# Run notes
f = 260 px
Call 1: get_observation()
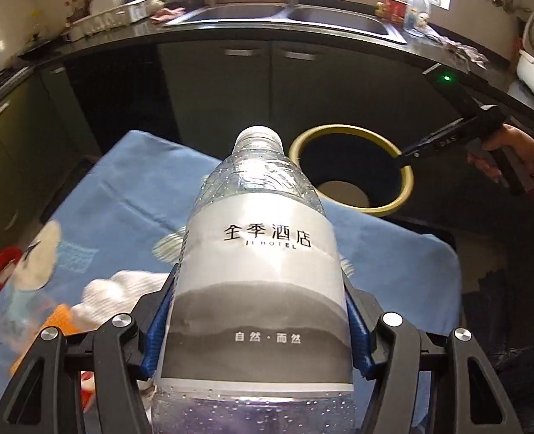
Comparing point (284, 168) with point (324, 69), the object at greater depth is point (324, 69).
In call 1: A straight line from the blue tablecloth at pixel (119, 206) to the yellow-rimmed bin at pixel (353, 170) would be 504 mm long.
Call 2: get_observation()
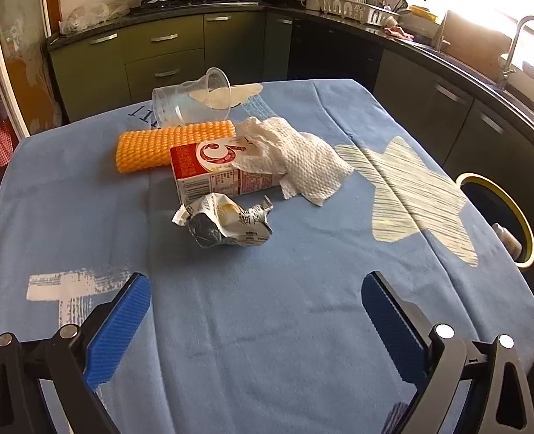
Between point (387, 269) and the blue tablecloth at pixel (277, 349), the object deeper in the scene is point (387, 269).
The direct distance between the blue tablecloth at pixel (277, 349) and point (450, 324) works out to 159 mm.
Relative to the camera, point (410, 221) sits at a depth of 252 mm.
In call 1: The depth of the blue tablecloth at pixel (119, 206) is 330 mm.
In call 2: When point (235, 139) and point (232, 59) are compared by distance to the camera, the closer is point (235, 139).
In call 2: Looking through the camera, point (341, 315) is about 185 mm away.
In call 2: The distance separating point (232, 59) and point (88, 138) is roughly 1369 mm.
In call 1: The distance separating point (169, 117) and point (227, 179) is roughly 1015 mm.
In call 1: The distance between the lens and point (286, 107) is 822 mm.
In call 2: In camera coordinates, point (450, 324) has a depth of 178 mm.
